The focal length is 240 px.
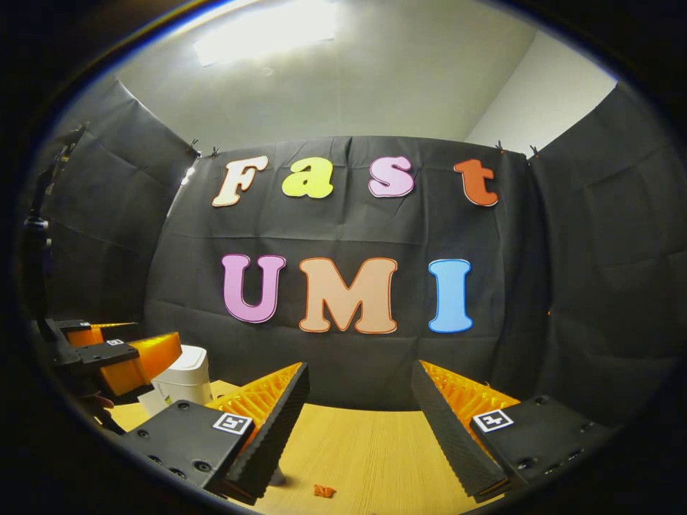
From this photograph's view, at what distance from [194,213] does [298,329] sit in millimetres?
858

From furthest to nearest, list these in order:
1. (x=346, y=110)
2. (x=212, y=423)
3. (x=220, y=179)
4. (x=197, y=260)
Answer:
1. (x=346, y=110)
2. (x=220, y=179)
3. (x=197, y=260)
4. (x=212, y=423)

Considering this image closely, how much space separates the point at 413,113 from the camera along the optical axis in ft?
6.627

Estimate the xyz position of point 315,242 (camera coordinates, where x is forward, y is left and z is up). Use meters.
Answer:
(0.903, 0.105, 0.069)

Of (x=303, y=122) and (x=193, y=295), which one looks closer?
(x=193, y=295)

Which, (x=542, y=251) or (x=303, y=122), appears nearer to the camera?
(x=542, y=251)

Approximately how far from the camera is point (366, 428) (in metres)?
0.564

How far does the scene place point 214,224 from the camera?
98.6 centimetres

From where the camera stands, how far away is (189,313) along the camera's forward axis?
845 mm

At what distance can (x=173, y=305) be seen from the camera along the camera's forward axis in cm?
85.0

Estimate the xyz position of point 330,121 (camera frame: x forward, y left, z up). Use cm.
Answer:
(217.3, 15.7, 169.4)

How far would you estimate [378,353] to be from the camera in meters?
0.745

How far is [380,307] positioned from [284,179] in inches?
30.56

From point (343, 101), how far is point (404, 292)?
88.97 inches

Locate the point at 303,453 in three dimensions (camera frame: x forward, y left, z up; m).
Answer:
(0.397, 0.120, -0.572)

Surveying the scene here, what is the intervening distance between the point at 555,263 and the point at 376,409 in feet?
3.344

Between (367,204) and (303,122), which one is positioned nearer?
(367,204)

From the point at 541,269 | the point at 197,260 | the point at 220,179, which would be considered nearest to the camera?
the point at 541,269

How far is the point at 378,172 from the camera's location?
98.9 cm

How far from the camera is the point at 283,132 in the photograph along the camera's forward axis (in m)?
2.287

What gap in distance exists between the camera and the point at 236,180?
107.7cm

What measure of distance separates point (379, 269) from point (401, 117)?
224.5 centimetres

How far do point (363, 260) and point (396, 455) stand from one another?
0.743 meters
